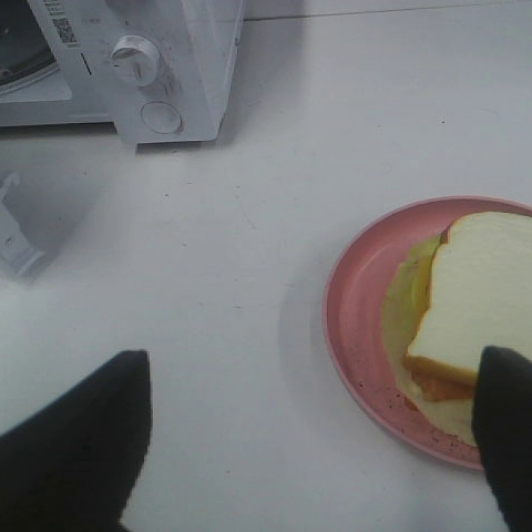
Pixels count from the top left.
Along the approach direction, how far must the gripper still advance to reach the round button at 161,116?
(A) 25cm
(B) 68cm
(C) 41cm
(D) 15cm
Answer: C
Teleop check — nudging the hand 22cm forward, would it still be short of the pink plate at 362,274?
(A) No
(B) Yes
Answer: B
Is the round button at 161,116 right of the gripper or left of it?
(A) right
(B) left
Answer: B
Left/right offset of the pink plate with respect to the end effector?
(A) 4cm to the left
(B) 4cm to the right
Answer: B
